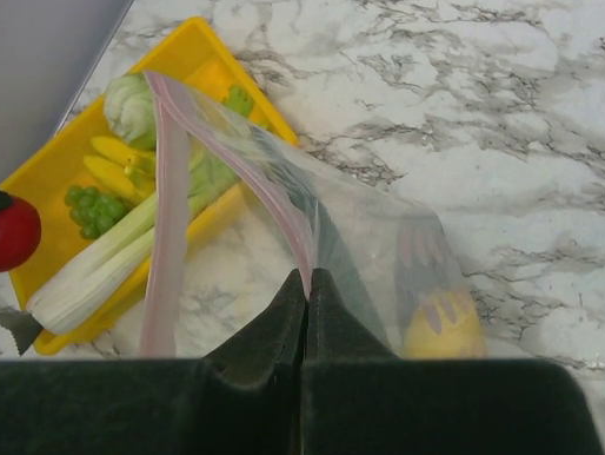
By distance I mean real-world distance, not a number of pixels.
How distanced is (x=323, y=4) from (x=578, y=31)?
30.4 centimetres

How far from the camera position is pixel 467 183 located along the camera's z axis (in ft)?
1.511

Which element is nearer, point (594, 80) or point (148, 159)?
point (594, 80)

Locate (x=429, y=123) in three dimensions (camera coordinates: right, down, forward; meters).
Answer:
(0.138, -0.113, 0.492)

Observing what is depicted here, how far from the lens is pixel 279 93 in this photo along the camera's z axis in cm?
57.4

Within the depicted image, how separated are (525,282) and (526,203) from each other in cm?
7.7

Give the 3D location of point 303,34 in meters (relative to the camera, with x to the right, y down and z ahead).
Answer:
(0.001, -0.246, 0.585)

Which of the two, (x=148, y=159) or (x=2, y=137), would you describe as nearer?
(x=148, y=159)

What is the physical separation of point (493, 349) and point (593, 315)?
9.1 centimetres

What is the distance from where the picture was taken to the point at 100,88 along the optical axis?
0.694 metres

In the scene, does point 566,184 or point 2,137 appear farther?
point 2,137

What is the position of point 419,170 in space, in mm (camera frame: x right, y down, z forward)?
(124, -61, 483)

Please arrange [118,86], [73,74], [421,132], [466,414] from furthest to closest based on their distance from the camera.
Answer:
[73,74] > [118,86] > [421,132] > [466,414]

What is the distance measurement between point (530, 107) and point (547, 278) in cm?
17.6

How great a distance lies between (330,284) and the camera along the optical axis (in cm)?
12.6

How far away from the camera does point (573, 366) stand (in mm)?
386

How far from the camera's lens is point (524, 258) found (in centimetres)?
42.3

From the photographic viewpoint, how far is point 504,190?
0.445 m

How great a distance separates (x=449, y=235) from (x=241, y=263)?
0.754 feet

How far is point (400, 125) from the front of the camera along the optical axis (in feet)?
1.653

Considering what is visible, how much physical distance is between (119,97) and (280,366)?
1.728ft

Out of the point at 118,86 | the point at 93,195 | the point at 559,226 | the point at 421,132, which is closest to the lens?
the point at 559,226

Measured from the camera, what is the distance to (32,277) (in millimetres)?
582
